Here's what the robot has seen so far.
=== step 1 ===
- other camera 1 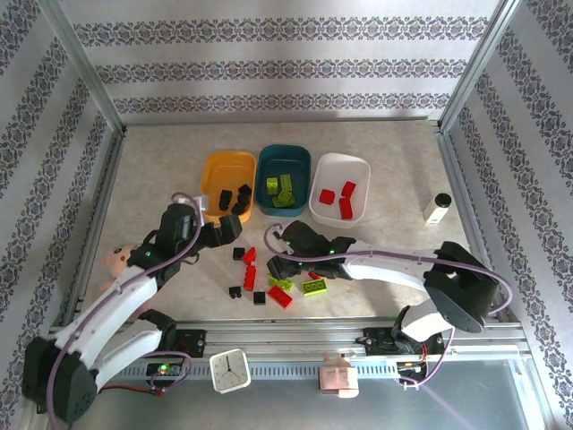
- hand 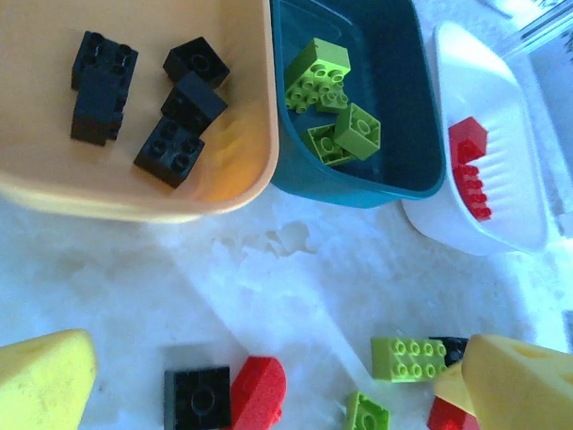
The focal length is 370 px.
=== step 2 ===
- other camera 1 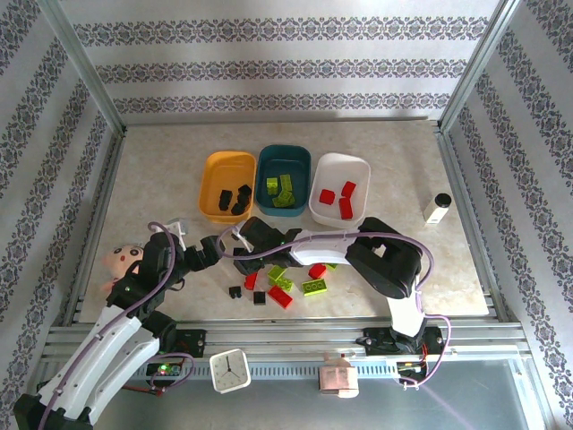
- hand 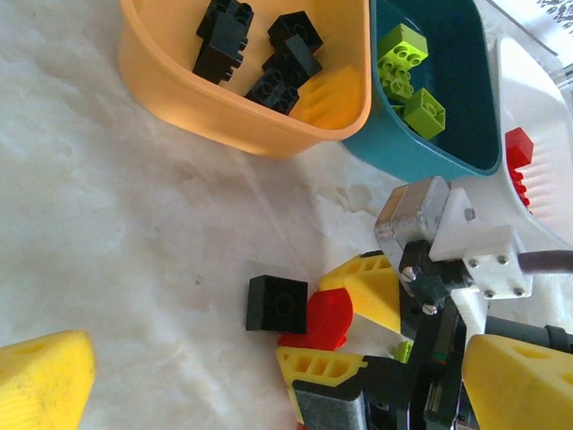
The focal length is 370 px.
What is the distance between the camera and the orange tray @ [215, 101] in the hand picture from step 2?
7.6 inches.
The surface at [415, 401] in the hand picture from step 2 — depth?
6.3 inches.
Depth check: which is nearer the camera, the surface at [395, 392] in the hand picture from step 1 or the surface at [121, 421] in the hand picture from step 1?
The surface at [121, 421] in the hand picture from step 1.
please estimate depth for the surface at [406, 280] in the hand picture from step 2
6.0 inches.
